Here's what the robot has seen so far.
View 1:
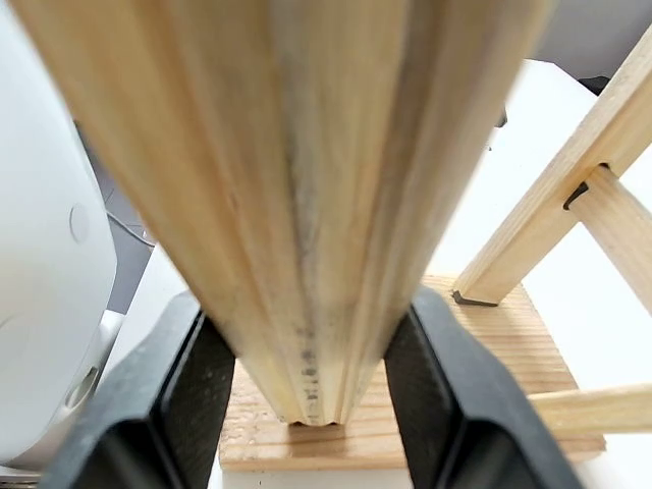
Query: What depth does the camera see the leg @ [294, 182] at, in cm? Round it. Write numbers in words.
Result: four centimetres
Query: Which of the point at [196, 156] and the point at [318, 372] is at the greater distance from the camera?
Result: the point at [318, 372]
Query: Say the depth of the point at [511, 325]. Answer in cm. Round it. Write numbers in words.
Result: twenty-four centimetres
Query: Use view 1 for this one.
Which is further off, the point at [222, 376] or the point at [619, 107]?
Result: the point at [619, 107]
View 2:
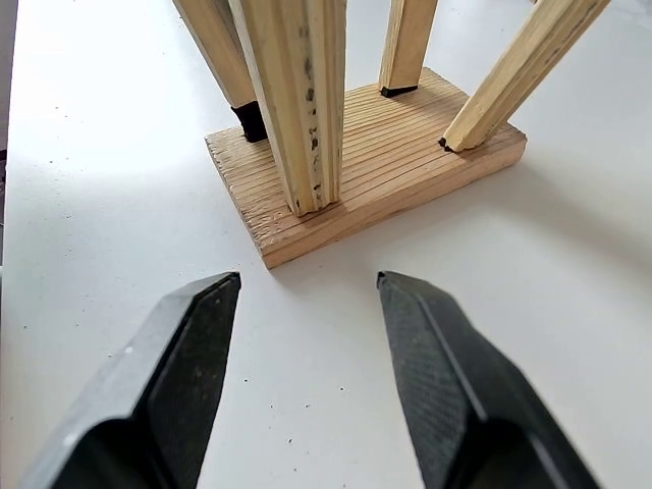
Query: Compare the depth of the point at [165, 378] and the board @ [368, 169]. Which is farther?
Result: the board @ [368, 169]
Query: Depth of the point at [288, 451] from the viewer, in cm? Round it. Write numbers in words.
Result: fifteen centimetres
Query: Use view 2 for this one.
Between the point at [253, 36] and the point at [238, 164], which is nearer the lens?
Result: the point at [253, 36]
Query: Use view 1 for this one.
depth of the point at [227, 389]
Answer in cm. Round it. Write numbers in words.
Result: eight centimetres
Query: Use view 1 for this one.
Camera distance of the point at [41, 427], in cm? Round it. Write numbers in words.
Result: seventeen centimetres
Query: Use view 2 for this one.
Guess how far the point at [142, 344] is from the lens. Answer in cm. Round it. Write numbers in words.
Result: six centimetres
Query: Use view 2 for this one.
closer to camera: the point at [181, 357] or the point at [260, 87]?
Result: the point at [181, 357]
